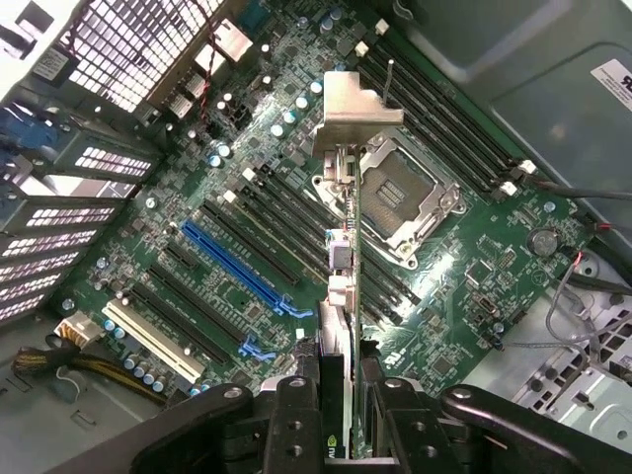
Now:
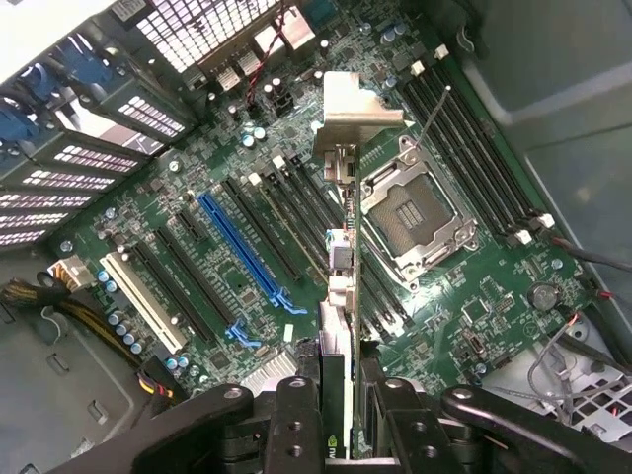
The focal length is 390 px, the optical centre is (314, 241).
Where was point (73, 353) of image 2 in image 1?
[97, 405]
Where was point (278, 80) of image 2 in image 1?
[230, 95]
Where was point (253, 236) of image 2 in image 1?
[243, 252]
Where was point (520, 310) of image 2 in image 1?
[524, 261]
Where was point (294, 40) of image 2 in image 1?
[235, 52]
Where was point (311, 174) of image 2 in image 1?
[284, 178]
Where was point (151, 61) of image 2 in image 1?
[98, 109]
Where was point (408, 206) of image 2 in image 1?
[387, 186]
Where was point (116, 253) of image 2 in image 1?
[115, 300]
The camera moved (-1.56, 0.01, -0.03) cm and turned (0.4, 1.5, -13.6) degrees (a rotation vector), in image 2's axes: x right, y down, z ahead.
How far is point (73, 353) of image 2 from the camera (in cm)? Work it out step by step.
In image 1: (97, 405)
Lens distortion: small
Without the rotation = (97, 405) rotated by (-0.4, -1.5, 13.6) degrees = (49, 353)
Parallax in x = 49 - 73 = -24 px
Pixels from centre = 49 - 314 = -265 px
Depth = (focal length * move right - pixels from centre * move ahead) / parallax = (390 * (-1.56) - (-265) * (-0.03)) / (-24) = (-608.4 - 7.95) / (-24) = -616.35 / (-24) = 25.7 cm
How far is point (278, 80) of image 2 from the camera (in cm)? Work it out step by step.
In image 1: (230, 95)
Lens distortion: small
Without the rotation = (230, 95) rotated by (-0.4, -1.5, 13.6) degrees = (256, 81)
Parallax in x = 256 - 278 = -22 px
Pixels from centre = 256 - 314 = -58 px
Depth = (focal length * move right - pixels from centre * move ahead) / parallax = (390 * (-1.56) - (-58) * (-0.03)) / (-22) = (-608.4 - 1.74) / (-22) = -610.14 / (-22) = 27.7 cm
